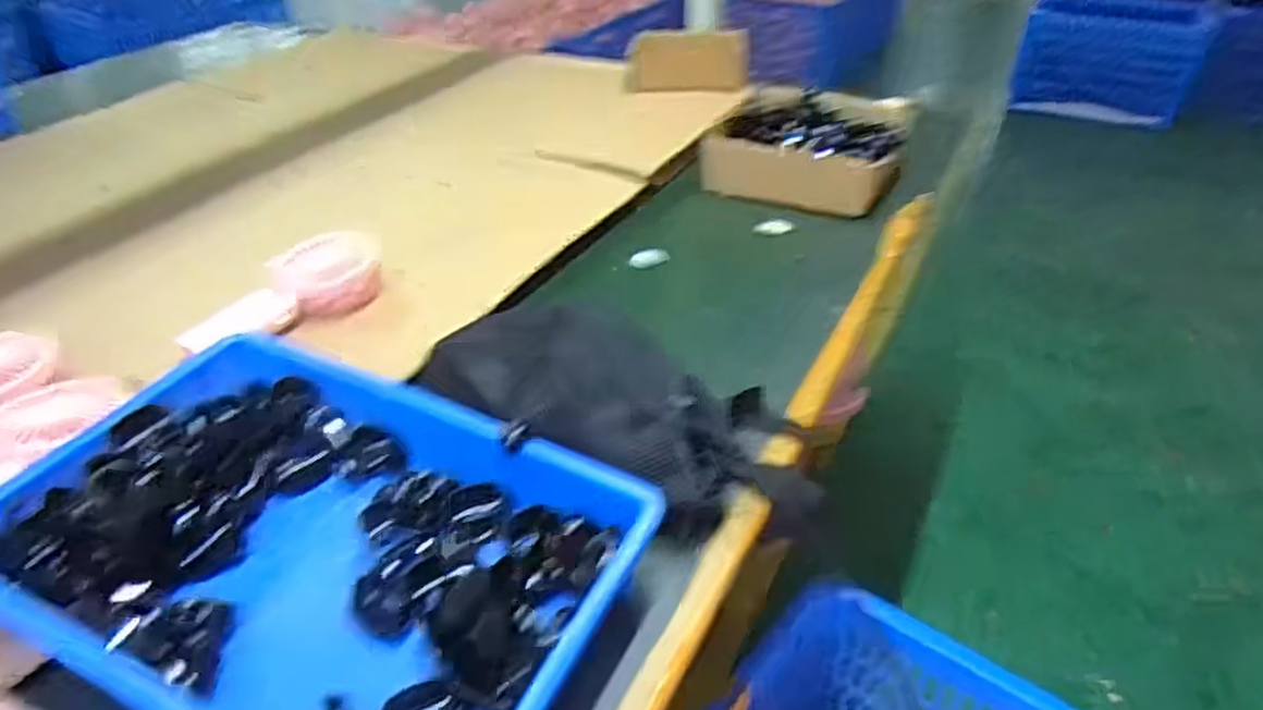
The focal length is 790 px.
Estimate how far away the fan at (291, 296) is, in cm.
71.6
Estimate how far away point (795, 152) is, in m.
0.979
